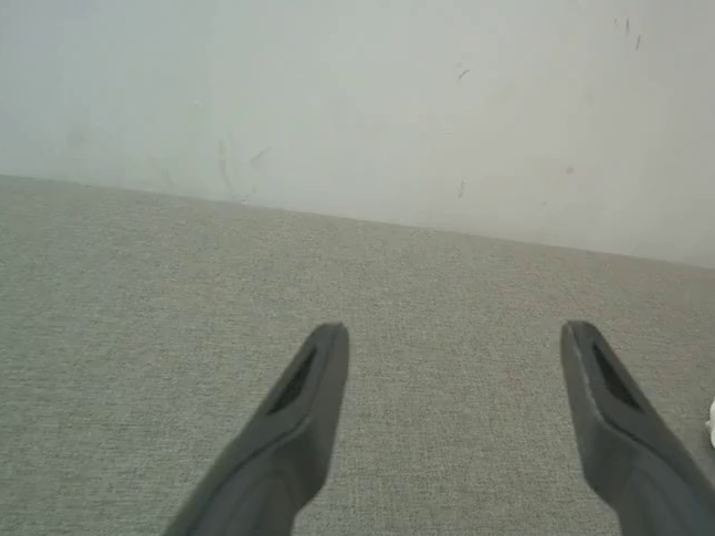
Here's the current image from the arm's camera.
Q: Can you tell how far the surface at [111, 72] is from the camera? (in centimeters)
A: 58.0 cm.
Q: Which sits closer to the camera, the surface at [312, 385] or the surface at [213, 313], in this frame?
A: The surface at [312, 385].
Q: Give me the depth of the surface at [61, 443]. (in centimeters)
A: 26.3 cm.
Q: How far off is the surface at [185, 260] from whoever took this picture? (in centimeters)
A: 39.6 cm.
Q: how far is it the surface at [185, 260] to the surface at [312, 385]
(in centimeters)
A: 32.5 cm.
